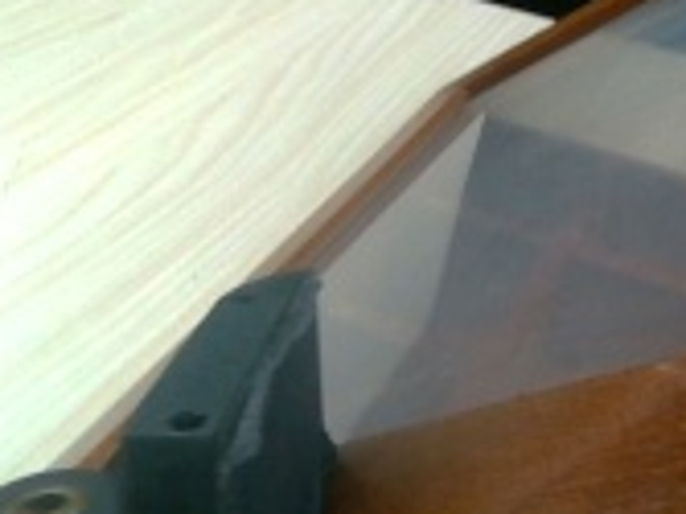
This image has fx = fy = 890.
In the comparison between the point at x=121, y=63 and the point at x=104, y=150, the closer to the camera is the point at x=104, y=150.
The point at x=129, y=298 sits 14 in from the camera.
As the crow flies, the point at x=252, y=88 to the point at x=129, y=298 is 7 in.
